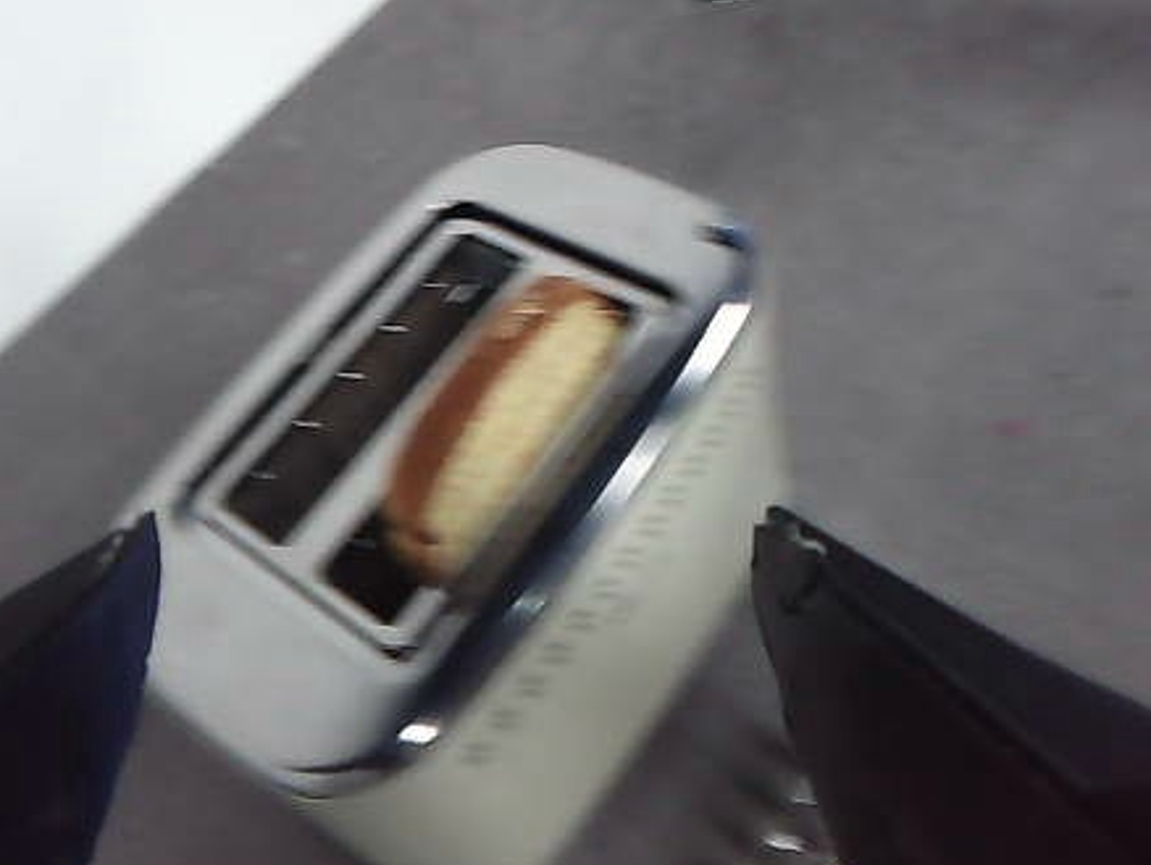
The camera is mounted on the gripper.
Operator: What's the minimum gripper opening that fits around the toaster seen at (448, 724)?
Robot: About 0.253 m.
